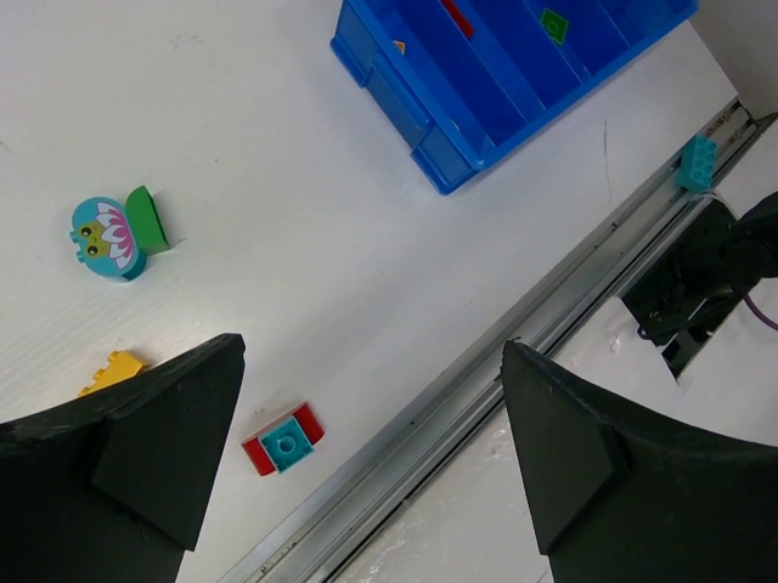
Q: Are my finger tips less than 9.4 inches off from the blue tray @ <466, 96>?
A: No
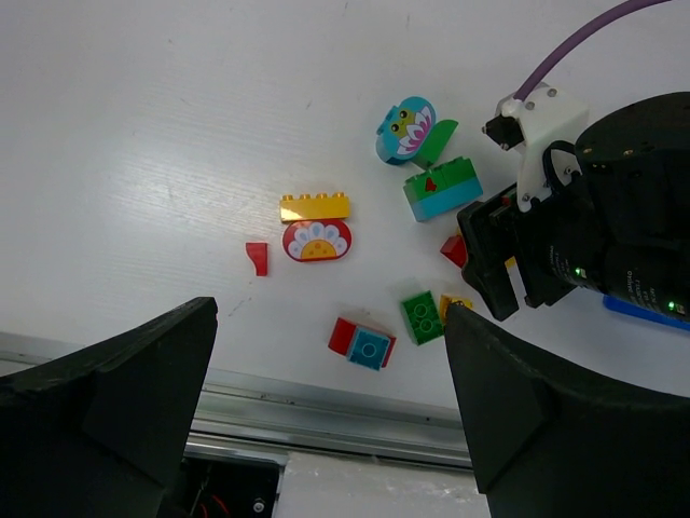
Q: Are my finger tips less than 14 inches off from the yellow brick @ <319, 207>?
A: Yes
